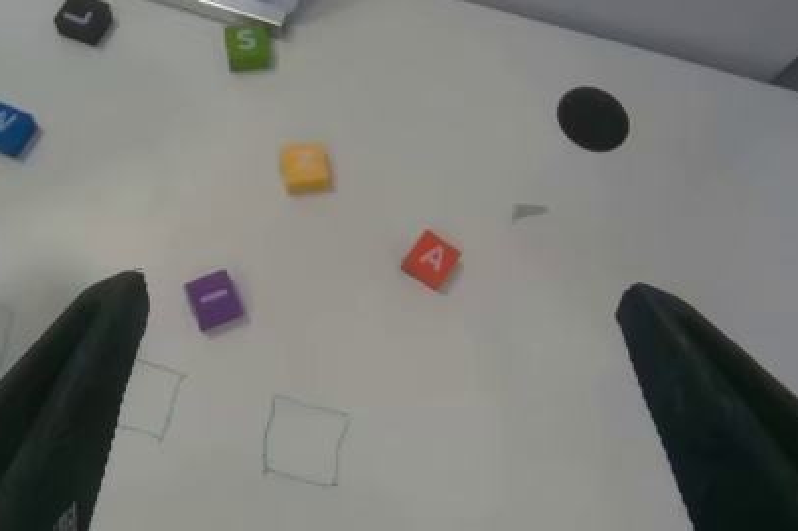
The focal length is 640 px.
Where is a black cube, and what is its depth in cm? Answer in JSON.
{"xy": [85, 20], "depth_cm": 46.0}
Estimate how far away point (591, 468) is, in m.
0.42
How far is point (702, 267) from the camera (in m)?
0.48
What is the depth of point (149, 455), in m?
0.40
